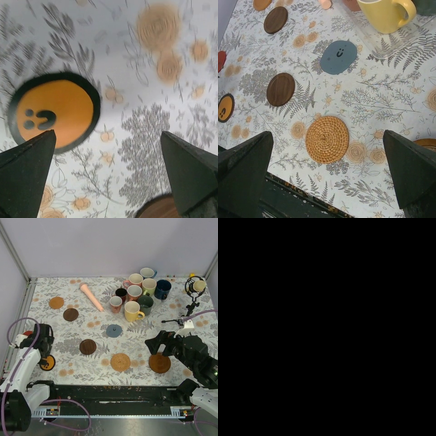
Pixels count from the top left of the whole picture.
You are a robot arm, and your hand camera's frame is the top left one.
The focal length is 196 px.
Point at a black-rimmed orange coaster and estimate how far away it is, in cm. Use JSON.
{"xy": [55, 111], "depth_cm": 18.8}
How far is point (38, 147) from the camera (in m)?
0.113
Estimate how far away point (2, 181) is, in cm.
7.5
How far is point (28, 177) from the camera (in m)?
0.100
